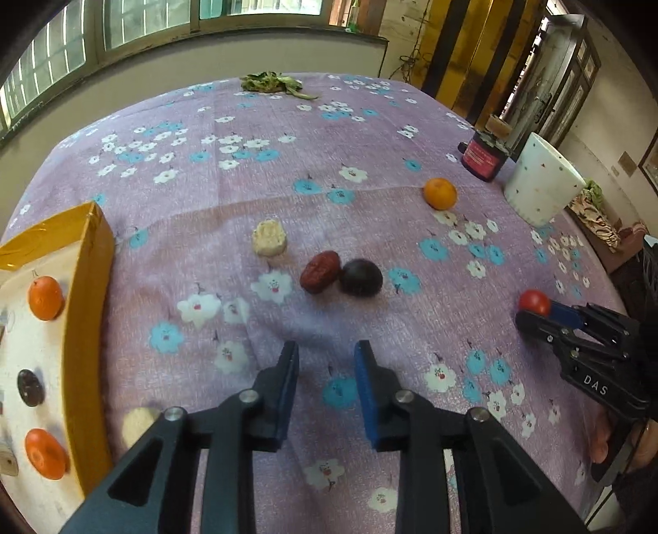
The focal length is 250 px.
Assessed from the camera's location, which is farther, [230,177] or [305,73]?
[305,73]

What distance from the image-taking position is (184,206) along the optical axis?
0.582 ft

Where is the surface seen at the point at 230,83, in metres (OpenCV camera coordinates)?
(-0.183, -0.386, 0.349)

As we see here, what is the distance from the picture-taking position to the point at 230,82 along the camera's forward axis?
1.145ft

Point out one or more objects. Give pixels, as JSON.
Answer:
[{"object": "yellow box", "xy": [89, 312]}]

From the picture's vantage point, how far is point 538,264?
212mm

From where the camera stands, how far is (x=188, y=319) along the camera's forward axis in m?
0.135

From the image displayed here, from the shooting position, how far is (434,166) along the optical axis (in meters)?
0.264

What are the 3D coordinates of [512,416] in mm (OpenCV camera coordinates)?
(137, 97, 127)

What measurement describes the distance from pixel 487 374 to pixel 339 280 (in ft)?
0.410

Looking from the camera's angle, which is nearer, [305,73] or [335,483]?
[335,483]

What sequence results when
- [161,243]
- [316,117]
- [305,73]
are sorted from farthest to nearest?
[305,73], [316,117], [161,243]

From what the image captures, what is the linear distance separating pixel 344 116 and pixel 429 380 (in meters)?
0.341

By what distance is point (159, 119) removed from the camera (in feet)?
0.865

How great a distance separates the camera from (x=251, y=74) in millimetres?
346

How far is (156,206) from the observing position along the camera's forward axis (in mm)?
176

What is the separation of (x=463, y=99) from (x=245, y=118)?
1.237m

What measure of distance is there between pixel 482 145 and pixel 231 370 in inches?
14.15
